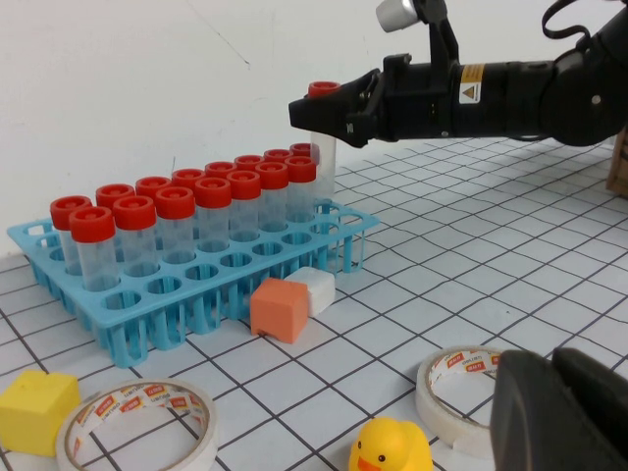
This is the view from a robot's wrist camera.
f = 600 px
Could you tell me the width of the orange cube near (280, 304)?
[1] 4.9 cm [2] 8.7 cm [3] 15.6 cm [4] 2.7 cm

1

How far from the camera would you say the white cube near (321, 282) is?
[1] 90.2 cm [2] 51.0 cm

2

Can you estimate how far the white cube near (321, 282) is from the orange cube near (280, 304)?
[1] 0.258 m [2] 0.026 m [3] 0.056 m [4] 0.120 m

3

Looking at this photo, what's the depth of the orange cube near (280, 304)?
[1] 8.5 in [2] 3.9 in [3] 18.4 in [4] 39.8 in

3

